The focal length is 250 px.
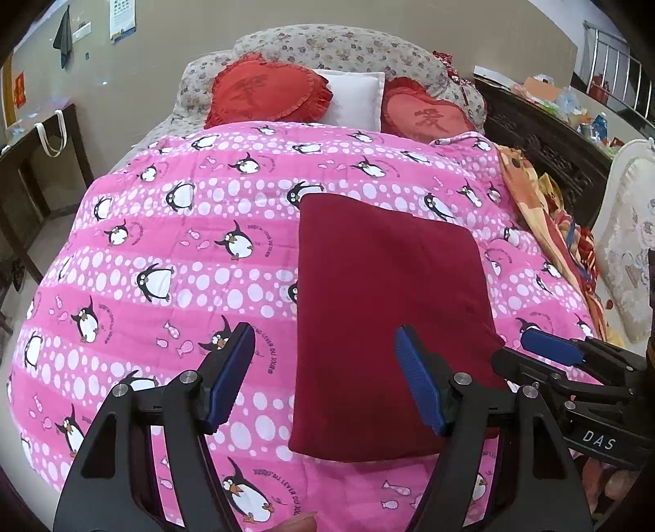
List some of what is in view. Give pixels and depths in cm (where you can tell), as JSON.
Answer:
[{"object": "pink penguin quilt", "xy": [172, 254], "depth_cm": 27.8}, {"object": "dark red garment", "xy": [389, 311]}]

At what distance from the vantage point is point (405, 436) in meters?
0.137

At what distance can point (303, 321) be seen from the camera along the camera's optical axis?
19.2 centimetres

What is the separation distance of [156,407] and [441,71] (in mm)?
1263

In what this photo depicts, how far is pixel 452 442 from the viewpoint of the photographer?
0.045 m

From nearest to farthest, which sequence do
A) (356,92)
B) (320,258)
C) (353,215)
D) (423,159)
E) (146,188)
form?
(320,258) → (353,215) → (146,188) → (423,159) → (356,92)

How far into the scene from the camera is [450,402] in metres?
0.061

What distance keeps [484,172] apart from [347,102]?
0.482 m

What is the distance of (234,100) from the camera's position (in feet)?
2.073

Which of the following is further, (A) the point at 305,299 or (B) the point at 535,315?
(B) the point at 535,315

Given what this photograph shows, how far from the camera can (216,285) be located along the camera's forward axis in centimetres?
26.3

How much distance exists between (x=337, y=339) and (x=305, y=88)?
725 mm

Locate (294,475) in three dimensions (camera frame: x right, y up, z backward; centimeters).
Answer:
(-2.3, -16.7, -15.0)

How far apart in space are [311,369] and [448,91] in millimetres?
1184

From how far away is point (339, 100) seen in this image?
68.1 cm

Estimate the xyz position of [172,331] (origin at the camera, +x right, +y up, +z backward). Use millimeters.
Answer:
(-156, -66, -220)

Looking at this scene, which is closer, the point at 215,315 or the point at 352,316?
the point at 352,316

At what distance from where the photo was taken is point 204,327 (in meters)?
0.229
